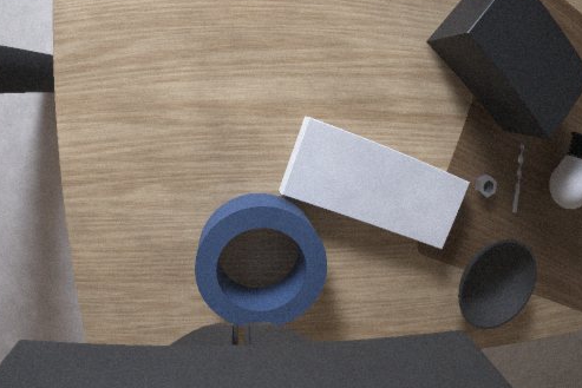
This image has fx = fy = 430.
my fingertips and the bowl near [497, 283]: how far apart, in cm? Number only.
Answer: 38.9
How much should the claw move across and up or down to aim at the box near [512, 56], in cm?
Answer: 21.9 to the right, 13.1 up
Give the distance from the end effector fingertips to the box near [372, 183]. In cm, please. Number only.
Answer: 25.0
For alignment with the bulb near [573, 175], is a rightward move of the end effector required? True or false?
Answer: true
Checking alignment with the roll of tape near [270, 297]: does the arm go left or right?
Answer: right
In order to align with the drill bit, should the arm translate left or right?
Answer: right
